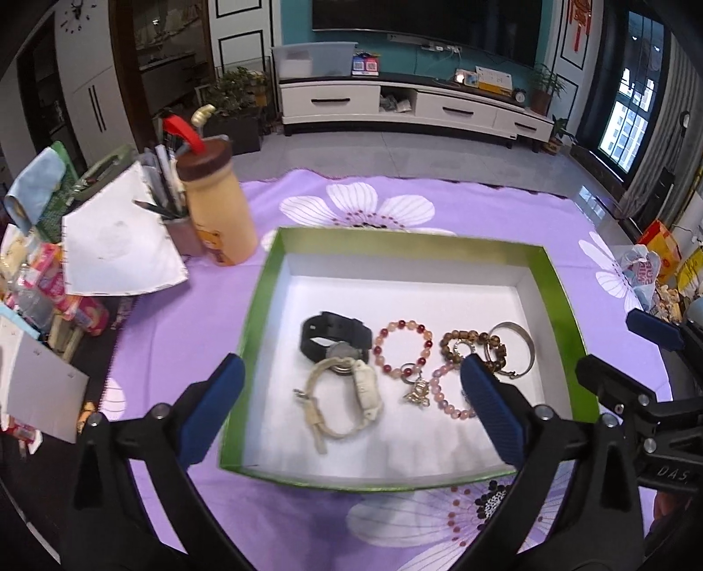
In camera coordinates, the black watch near 334,336 has a depth of 18.3 cm.
From where the picture was taken, the green-sided box near 259,308 is about 20.1 cm away.
The distance from the camera to the small metal charm near 418,391 is 21.0 cm.
Relative to the camera, the purple flowered tablecloth near 185,334 sits at a depth of 24.5 cm.
The cream watch near 347,395 appears at a camera distance of 21.7 cm.
The black watch near 334,336 and the purple flowered tablecloth near 185,334 sit about 17.9 cm from each other.
The estimated distance from the green-sided box near 259,308 to the brown cap near 204,161 is 14.7 cm.
Between the brown cap near 204,161 and point 403,296, the one closer to the camera is the brown cap near 204,161.
